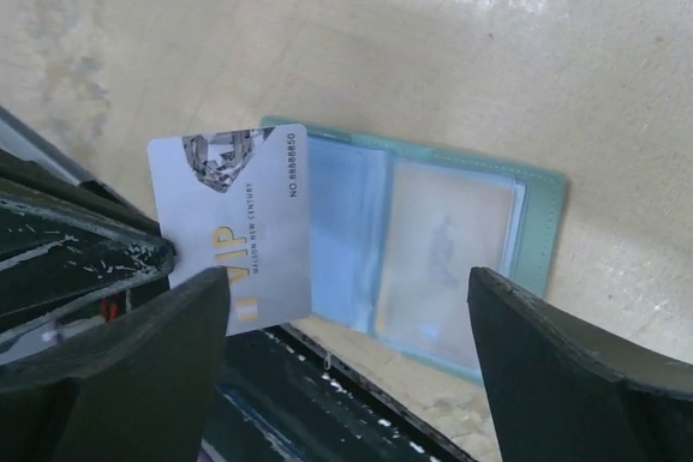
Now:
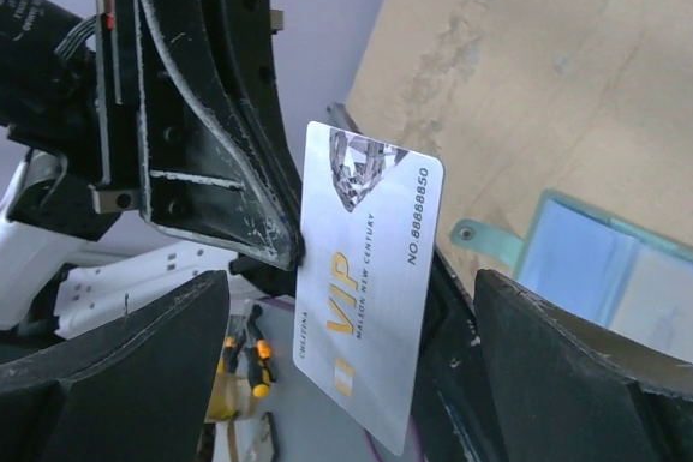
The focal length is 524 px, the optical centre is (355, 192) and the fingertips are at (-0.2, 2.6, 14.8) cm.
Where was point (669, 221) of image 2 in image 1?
[414, 121]
